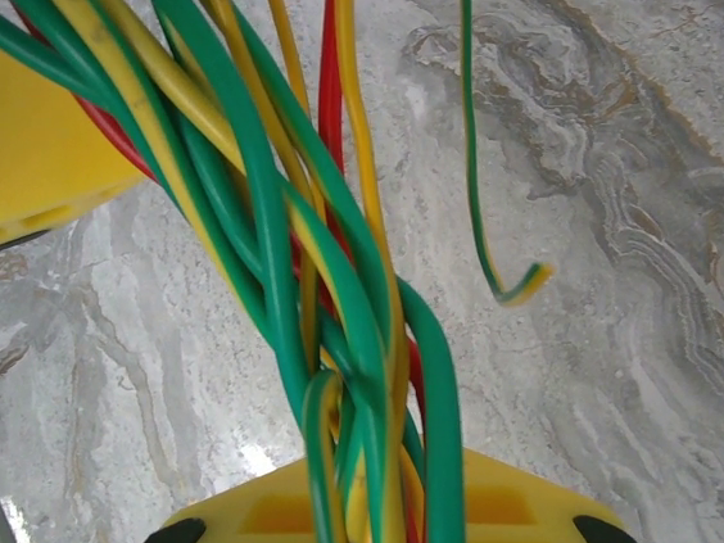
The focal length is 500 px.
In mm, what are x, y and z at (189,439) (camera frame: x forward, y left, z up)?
(204, 70, -68)

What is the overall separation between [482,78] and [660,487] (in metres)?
0.170

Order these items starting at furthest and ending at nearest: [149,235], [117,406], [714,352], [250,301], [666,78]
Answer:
1. [149,235]
2. [117,406]
3. [666,78]
4. [714,352]
5. [250,301]

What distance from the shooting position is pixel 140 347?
222 mm

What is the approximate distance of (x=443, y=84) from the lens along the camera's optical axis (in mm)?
219

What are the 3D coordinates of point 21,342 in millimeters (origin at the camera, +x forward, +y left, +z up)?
(241, 161, -33)

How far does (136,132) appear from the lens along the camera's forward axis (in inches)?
2.33

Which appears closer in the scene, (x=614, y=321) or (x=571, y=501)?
(x=571, y=501)

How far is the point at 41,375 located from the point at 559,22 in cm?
27.9

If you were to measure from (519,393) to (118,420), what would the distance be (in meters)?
0.165

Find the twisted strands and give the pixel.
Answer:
[354, 298]

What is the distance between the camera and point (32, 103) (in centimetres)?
9.8

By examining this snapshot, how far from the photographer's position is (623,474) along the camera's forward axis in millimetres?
160

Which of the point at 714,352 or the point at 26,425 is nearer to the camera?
the point at 714,352

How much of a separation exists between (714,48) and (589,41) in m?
0.047

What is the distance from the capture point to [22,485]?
0.219m

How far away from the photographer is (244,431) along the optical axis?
19.9 cm

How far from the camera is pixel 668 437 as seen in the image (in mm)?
159
